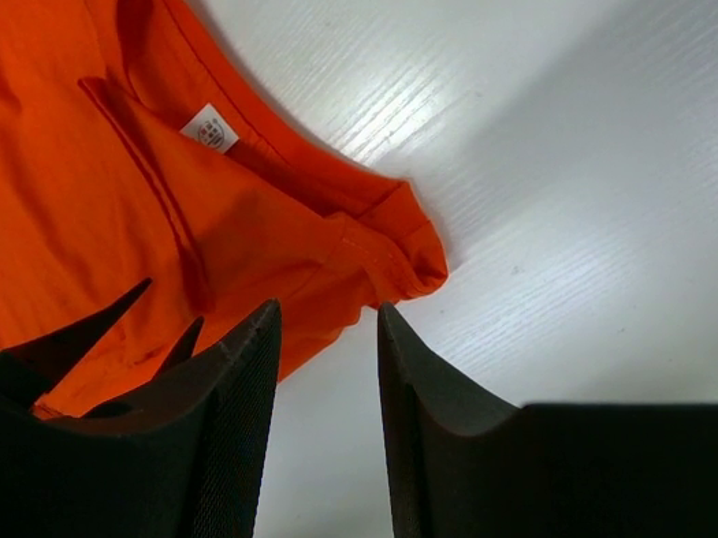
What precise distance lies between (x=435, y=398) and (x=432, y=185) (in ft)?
0.639

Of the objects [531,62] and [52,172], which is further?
[52,172]

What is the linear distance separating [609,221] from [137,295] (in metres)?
0.246

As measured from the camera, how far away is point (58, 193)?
34.2cm

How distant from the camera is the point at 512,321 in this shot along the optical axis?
284mm

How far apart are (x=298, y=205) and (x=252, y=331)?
0.157 meters

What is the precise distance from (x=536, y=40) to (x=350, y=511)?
31.8 cm

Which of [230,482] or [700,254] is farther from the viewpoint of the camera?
[700,254]

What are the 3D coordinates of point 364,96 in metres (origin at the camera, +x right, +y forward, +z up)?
(0.003, 0.259, 0.085)

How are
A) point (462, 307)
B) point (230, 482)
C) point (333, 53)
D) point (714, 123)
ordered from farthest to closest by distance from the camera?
point (462, 307), point (333, 53), point (714, 123), point (230, 482)

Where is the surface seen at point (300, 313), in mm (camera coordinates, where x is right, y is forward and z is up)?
(-33, 306, -25)

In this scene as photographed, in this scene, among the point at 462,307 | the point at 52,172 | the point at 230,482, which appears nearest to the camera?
the point at 230,482

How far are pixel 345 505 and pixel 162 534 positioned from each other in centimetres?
34.1

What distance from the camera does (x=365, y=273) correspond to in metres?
0.275

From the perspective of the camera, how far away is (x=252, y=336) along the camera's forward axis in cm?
11.5

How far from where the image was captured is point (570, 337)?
27.7 centimetres

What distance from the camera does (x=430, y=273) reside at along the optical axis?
27.4 centimetres

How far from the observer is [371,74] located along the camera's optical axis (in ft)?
0.831

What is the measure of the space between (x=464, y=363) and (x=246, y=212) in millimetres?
146

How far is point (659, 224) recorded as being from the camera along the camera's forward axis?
0.242 metres

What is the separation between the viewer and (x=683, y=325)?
25.7 centimetres

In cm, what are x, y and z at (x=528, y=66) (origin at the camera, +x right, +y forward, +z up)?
(7.4, 23.1, 8.9)
